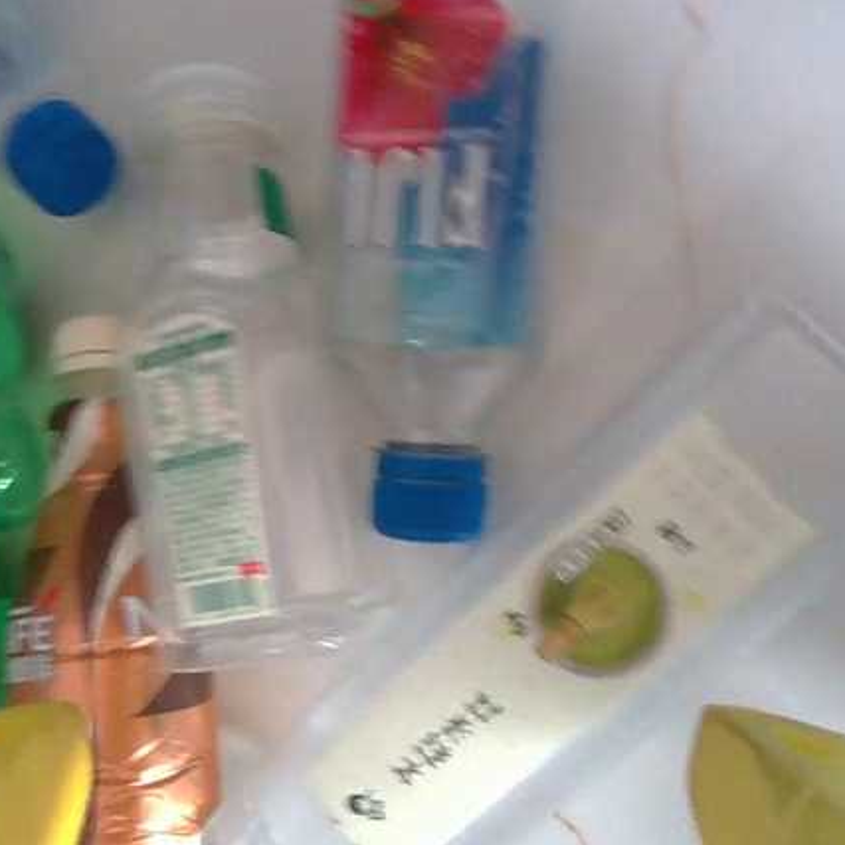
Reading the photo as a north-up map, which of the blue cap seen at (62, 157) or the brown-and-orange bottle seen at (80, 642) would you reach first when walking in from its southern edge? the brown-and-orange bottle
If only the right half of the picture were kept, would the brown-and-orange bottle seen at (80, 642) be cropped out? yes
